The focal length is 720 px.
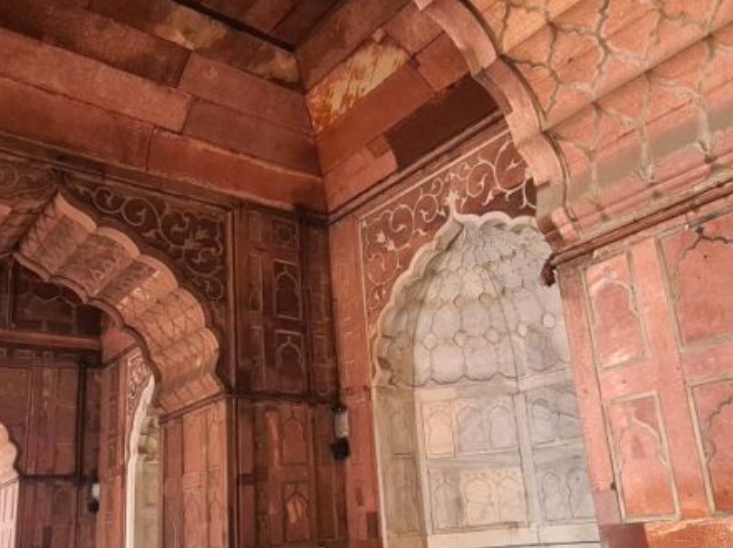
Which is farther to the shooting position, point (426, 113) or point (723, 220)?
point (426, 113)

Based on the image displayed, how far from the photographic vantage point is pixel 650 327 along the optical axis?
3.85 metres

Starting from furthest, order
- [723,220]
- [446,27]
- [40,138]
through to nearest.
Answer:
[40,138]
[446,27]
[723,220]

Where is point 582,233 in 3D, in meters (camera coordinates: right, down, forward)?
(1.29, -0.23, 4.31)

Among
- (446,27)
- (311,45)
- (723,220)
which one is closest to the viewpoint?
(723,220)

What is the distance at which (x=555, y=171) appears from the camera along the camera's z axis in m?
4.45

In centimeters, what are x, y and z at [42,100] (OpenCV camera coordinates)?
(-270, -142, 613)

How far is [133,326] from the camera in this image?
7.35 metres

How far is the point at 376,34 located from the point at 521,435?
4.22m

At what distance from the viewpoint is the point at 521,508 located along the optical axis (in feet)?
23.6

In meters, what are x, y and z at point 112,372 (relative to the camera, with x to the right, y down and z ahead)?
(-4.18, 1.67, 11.79)

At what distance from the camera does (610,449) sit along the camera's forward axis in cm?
389

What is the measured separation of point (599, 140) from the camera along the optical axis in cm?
430

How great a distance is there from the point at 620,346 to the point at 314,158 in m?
4.45

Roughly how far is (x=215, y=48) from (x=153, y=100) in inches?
30.3

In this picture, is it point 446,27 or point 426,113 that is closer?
point 446,27

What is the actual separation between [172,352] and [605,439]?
15.1 feet

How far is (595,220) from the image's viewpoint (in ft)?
13.9

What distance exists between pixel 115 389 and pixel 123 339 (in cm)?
90

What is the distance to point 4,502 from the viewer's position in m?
11.5

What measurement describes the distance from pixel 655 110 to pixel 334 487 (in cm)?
441

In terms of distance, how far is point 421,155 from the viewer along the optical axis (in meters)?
6.70
